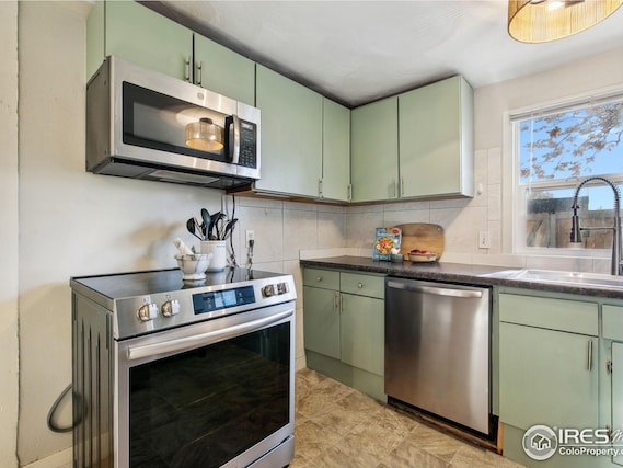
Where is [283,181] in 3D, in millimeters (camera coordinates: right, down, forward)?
(-193, -351, 2038)

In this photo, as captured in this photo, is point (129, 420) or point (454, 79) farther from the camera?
point (454, 79)

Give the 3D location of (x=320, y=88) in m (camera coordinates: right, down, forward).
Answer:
(0.07, -1.15, 2.42)

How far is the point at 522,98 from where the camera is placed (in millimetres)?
2141

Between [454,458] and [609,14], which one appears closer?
[609,14]

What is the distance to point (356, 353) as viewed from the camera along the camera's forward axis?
2213 millimetres

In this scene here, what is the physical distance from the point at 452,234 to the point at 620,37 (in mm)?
1422

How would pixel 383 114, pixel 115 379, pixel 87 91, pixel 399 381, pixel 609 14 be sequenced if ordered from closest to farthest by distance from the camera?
pixel 115 379 < pixel 609 14 < pixel 87 91 < pixel 399 381 < pixel 383 114

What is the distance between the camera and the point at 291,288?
1552 millimetres

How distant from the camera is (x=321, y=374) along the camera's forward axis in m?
2.49

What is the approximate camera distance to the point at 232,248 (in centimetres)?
210

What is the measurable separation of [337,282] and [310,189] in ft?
2.39

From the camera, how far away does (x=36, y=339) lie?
4.51 feet

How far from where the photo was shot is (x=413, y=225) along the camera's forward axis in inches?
101

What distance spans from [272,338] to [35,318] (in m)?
1.08

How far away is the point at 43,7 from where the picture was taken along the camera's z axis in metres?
1.40

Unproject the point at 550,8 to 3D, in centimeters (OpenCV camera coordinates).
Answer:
(101, -96, 131)

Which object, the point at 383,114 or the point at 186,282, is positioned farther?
the point at 383,114

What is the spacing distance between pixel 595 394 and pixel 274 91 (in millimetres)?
2303

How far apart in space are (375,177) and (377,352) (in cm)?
132

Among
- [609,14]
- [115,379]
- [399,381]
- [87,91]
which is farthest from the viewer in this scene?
[399,381]

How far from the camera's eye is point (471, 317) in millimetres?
1687

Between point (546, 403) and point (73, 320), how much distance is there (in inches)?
90.5
